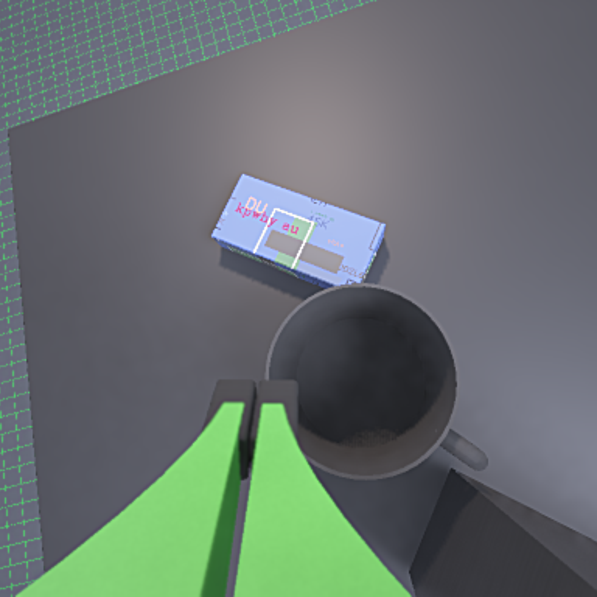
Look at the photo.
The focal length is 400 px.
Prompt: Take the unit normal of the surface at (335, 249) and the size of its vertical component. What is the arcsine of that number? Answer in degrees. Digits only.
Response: 90

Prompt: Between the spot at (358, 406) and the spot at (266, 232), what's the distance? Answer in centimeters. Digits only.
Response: 13.8

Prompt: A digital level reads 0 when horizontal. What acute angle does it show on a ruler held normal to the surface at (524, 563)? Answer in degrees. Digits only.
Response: 0

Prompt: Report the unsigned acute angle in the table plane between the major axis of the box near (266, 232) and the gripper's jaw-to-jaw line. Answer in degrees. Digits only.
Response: 24

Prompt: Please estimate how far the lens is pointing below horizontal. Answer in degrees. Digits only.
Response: 75

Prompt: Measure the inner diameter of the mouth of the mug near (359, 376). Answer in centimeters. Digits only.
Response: 8.8

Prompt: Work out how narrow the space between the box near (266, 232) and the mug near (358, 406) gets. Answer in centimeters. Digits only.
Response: 1.1

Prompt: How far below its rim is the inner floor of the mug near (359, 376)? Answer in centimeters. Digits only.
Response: 8.9

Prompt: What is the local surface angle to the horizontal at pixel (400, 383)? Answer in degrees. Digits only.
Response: 0

